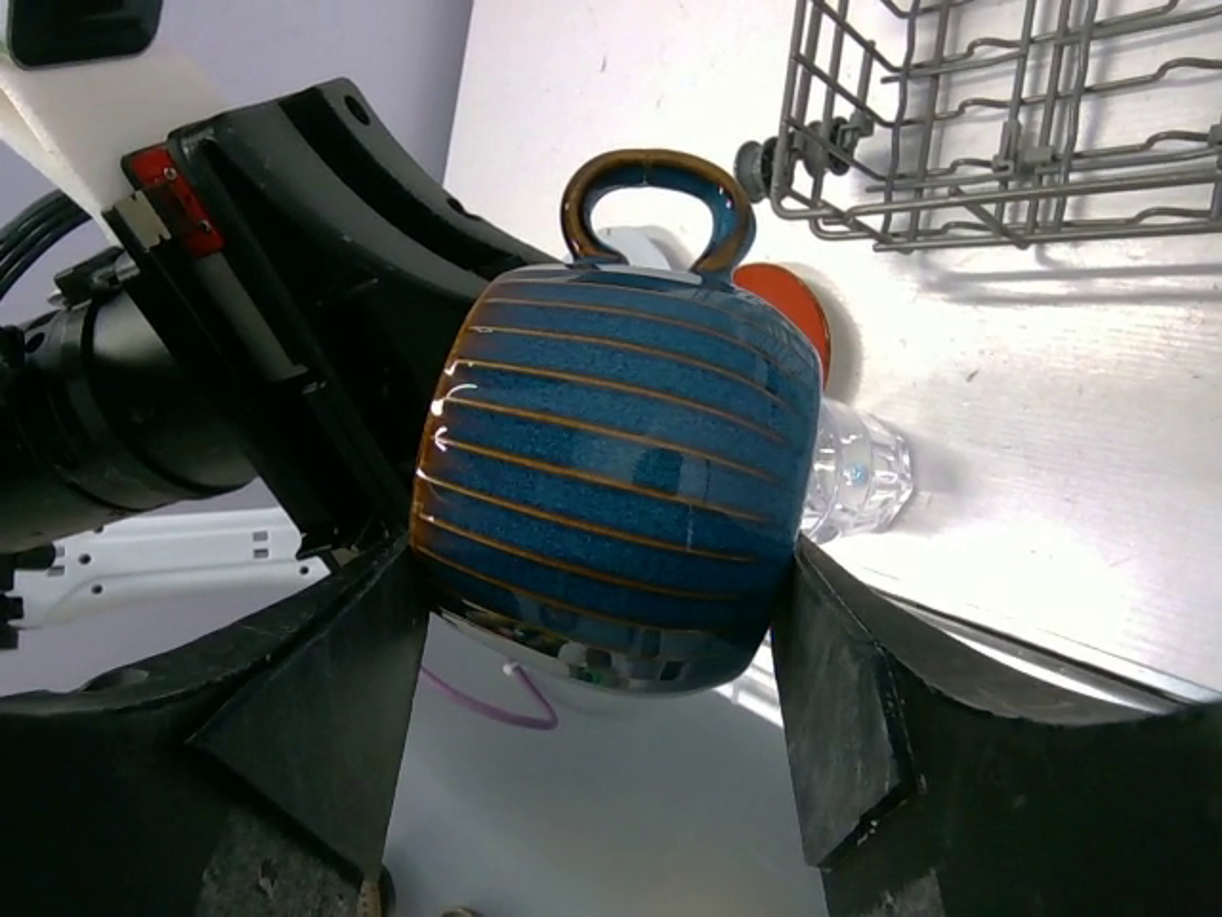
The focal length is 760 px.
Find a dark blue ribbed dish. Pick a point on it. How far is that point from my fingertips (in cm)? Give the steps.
Where the fingertips would meet: at (598, 547), depth ~ 14.9 cm
Dark blue ribbed dish: at (613, 472), depth ~ 11.4 cm
Forward = object depth - fingertip depth = 11.4 - 14.9 = -3.5 cm
Right of the fingertips ~ 0.3 cm
Down from the fingertips ~ -1.6 cm
Straight-line distance = sqrt(forward**2 + right**2 + down**2) = sqrt((-3.5)**2 + 0.3**2 + (-1.6)**2) = 3.9 cm
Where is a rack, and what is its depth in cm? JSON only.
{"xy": [990, 123], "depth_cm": 36.7}
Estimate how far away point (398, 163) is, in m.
0.178
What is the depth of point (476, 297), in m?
0.159
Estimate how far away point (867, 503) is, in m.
0.367
